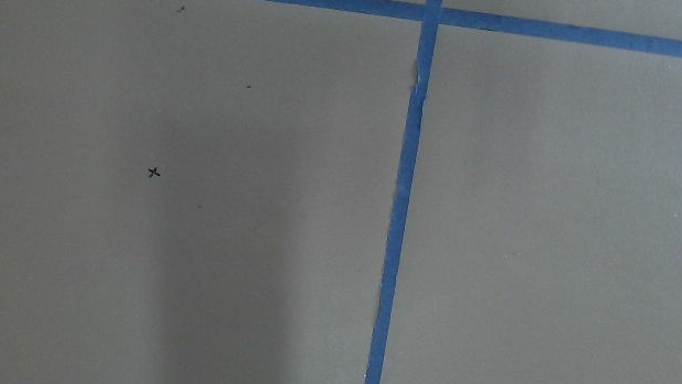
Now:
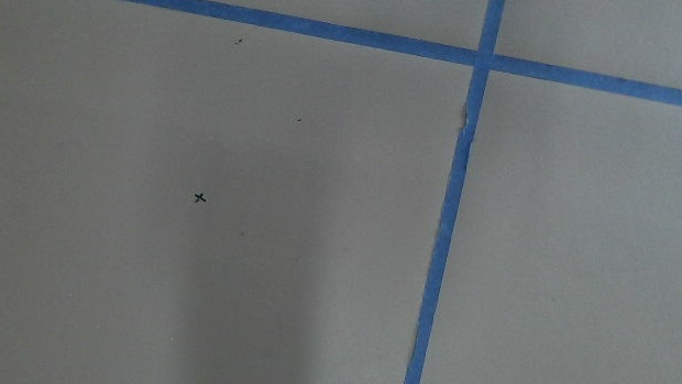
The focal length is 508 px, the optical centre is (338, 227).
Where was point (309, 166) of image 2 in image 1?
[262, 134]
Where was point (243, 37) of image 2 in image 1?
[185, 5]
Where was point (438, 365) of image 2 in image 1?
[403, 326]
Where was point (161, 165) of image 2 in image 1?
[112, 141]
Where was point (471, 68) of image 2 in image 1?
[419, 24]
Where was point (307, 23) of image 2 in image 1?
out of view
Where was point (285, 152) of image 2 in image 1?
[236, 120]
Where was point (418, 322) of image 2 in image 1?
[381, 284]
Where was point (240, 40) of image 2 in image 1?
[182, 7]
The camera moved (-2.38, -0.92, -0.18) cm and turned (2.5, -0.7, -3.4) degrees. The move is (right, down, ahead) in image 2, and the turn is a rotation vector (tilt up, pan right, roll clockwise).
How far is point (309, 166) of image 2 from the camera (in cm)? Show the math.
In image 1: (262, 134)
Lens distortion: small
Corrected for the turn = (262, 134) rotated by (-2.5, 0.7, 3.4) degrees = (274, 153)
Shift in x = 274 − 309 = -35 px
Pixels from centre = 274 − 338 = -64 px
Depth = (focal length × move right − pixels from centre × move ahead) / shift = (508 × (-2.38) − (-64) × (-0.18)) / (-35) = (-1209.04 − 11.52) / (-35) = -1220.56 / (-35) = 34.9 cm
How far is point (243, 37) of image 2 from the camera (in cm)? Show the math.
In image 1: (185, 5)
Lens distortion: small
Corrected for the turn = (185, 5) rotated by (-2.5, 0.7, 3.4) degrees = (207, 23)
Shift in x = 207 − 243 = -36 px
Pixels from centre = 207 − 338 = -131 px
Depth = (focal length × move right − pixels from centre × move ahead) / shift = (508 × (-2.38) − (-131) × (-0.18)) / (-36) = (-1209.04 − 23.58) / (-36) = -1232.62 / (-36) = 34.2 cm
